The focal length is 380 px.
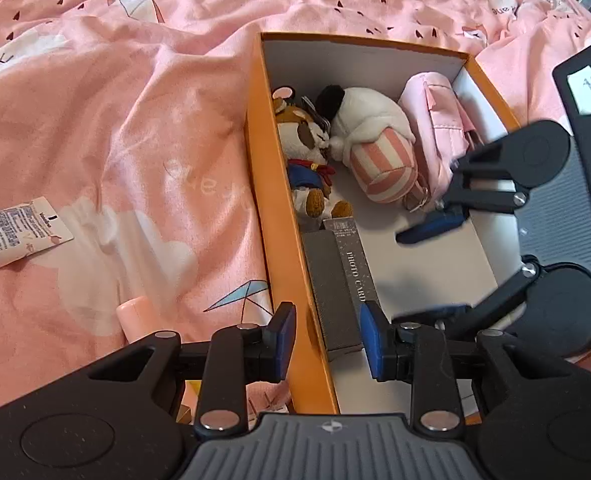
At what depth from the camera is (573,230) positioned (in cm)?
13.5

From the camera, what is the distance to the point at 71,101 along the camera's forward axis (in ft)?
0.889

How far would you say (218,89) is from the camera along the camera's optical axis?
320mm

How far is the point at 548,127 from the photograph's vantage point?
15.5 centimetres

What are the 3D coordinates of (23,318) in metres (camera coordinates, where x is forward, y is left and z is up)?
(0.193, 0.178, -0.052)

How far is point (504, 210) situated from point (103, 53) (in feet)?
1.167

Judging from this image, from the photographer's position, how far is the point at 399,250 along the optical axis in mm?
327

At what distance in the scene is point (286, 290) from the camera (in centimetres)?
22.3

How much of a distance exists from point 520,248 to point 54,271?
0.288m

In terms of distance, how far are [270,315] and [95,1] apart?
474mm

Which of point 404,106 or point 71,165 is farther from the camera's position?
point 404,106

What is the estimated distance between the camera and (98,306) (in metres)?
0.236

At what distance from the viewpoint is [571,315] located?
0.130 meters

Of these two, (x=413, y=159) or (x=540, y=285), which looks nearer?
(x=540, y=285)

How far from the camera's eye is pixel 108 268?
0.250 meters

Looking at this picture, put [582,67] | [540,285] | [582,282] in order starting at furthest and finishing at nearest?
[540,285] → [582,282] → [582,67]

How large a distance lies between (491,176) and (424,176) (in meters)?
0.121

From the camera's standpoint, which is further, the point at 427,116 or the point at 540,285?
the point at 427,116

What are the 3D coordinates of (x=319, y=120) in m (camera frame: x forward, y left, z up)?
(0.307, -0.020, 0.101)

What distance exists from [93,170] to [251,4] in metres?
0.295

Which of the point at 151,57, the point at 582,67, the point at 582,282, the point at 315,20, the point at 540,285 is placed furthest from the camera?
the point at 315,20

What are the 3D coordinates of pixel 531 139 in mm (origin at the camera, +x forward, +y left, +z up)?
(165, -124, 52)

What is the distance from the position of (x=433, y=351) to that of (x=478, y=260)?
0.944 ft
